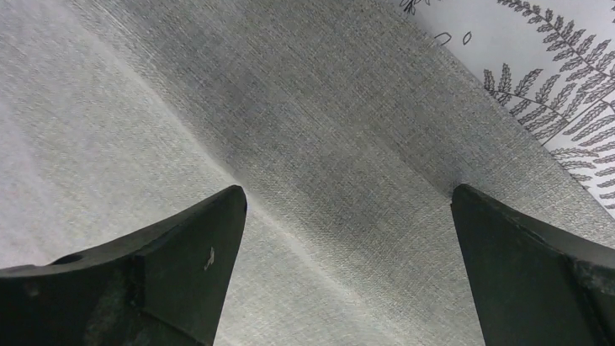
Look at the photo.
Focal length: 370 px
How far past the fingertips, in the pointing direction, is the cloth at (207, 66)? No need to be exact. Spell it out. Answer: Five centimetres.
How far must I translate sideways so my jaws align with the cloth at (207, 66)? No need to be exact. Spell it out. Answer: Left: six centimetres.
